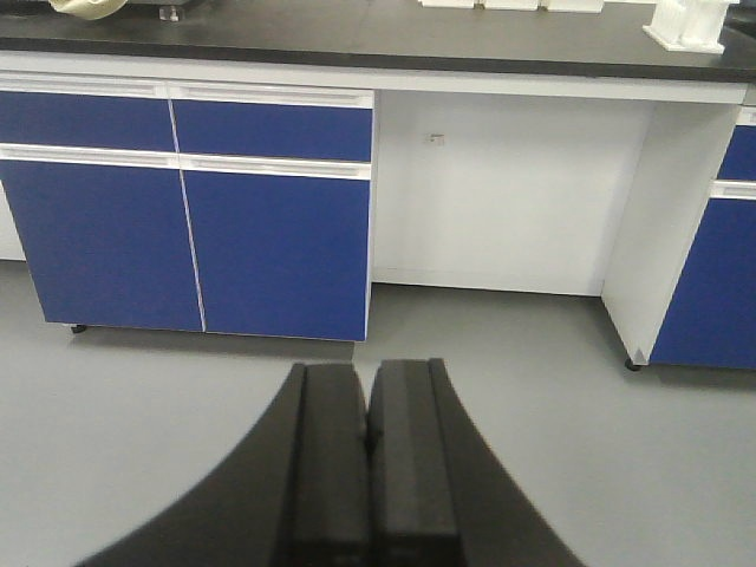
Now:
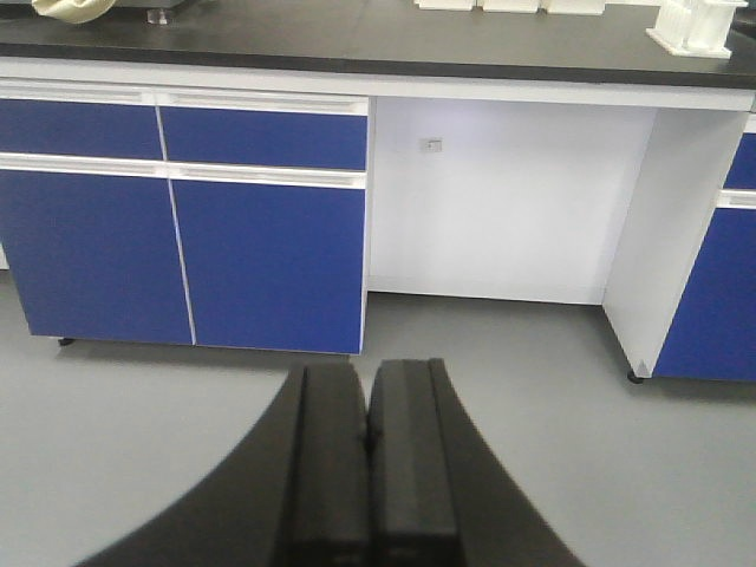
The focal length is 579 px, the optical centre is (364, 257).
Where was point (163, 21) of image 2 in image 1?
[174, 18]
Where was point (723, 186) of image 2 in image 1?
[716, 177]
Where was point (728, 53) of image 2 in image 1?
[721, 49]
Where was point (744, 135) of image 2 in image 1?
[737, 127]
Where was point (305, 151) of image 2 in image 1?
[312, 143]
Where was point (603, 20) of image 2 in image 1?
[601, 17]
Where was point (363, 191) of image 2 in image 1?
[367, 182]
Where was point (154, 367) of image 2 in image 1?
[164, 354]
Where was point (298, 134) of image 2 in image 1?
[305, 126]
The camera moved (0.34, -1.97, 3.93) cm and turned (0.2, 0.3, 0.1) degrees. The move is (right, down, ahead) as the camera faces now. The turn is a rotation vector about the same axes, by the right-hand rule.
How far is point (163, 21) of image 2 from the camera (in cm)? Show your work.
In image 1: (174, 18)
Lens distortion: small
Without the rotation = (174, 18) rotated by (-0.2, -0.3, -0.1) degrees = (170, 20)
Parallax in x = 170 - 163 = 7 px, too small to triangulate
Estimated depth: about 118.3 cm
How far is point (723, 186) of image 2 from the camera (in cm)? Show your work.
In image 1: (716, 177)
Lens distortion: small
Without the rotation = (716, 177) rotated by (-0.2, -0.3, -0.1) degrees = (712, 179)
Parallax in x = 712 - 723 = -11 px
Pixels from centre = 712 - 364 = 348 px
Depth = (focal length * move right - pixels from centre * move ahead) / parallax = (579 * 0.34 - 348 * 3.93) / (-11) = (196.86 - 1367.64) / (-11) = -1170.78 / (-11) = 106.4 cm
